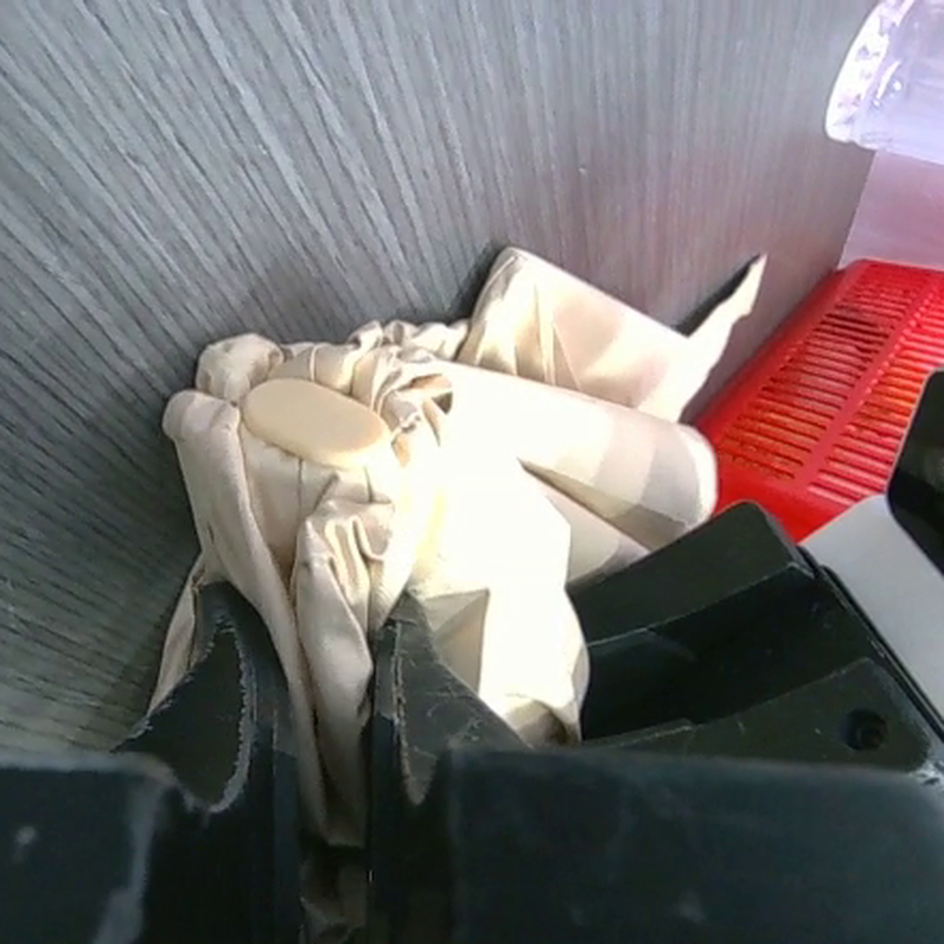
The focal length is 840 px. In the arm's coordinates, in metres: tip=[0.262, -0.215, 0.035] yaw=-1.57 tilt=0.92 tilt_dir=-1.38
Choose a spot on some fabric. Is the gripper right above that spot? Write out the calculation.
Fabric: at (522, 394)
Going straight down, the gripper lands at: (228, 559)
Offset right in the image ≈ 0.070 m
Offset up in the image ≈ 0.011 m
Image right, in the arm's axes = (cos(yaw), sin(yaw)) = (cos(-1.57), sin(-1.57)) = (0.001, -1.000)
Image up, in the arm's axes = (-sin(yaw), cos(yaw)) = (1.000, 0.001)
Move = offset right · image right + offset up · image up = 0.070 · (0.001, -1.000) + 0.011 · (1.000, 0.001) = (0.011, -0.070) m
Target = tip + move = (0.262, -0.215) + (0.011, -0.070) = (0.273, -0.285) m
Distance to move = √(0.011² + (-0.070)²) = 0.071 m
Lined up (within 0.02 m)? 0.071 ≥ 0.02, so no
